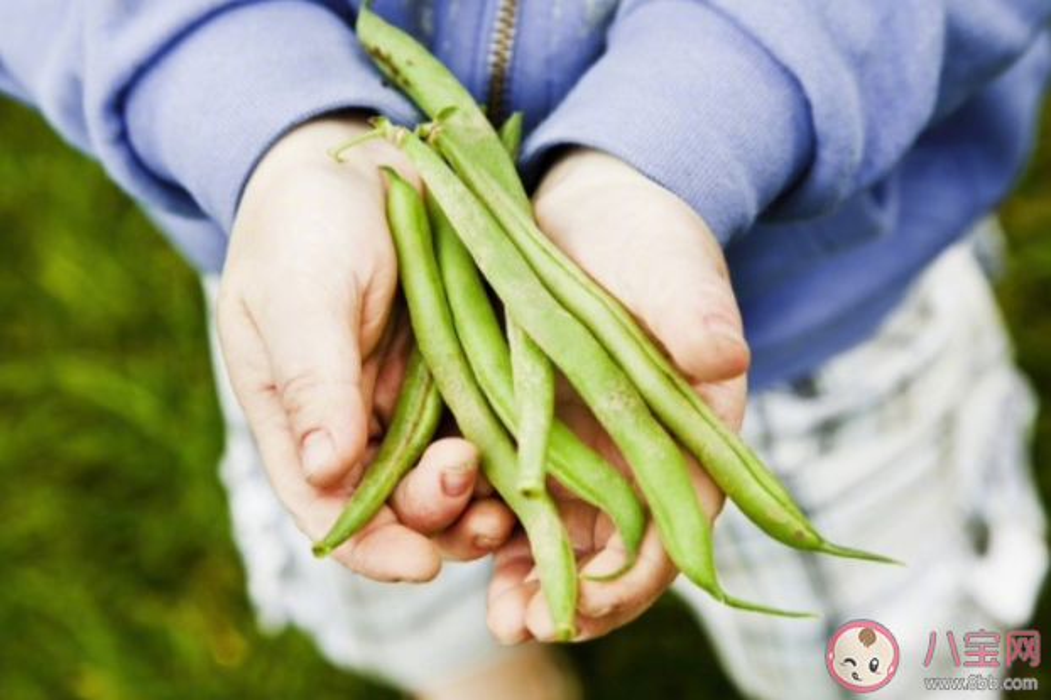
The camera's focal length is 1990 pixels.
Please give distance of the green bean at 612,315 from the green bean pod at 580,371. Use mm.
13
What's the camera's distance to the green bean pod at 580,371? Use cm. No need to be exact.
39
